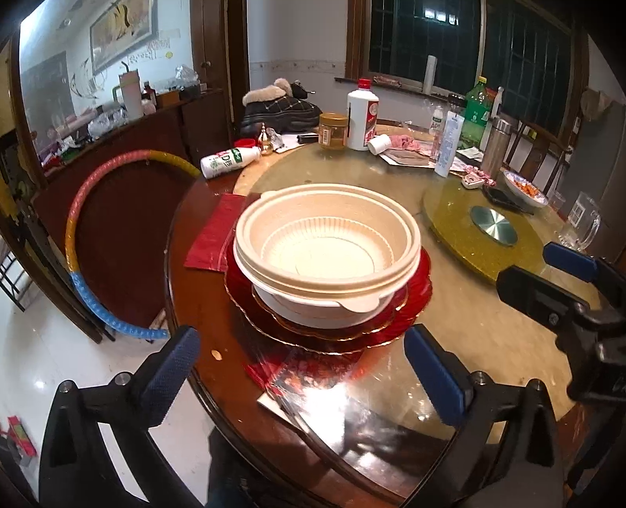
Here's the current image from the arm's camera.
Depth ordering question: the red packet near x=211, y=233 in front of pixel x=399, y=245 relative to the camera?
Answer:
No.
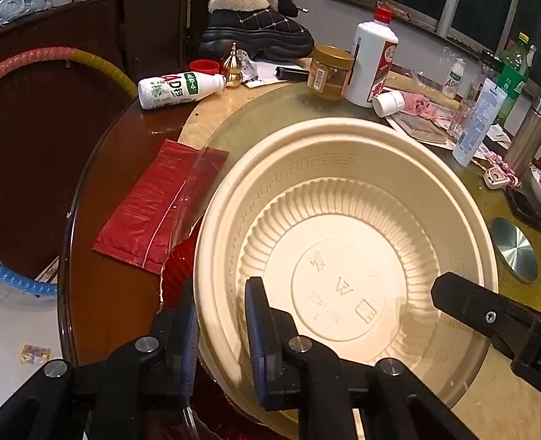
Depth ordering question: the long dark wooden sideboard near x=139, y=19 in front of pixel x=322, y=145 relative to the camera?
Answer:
No.
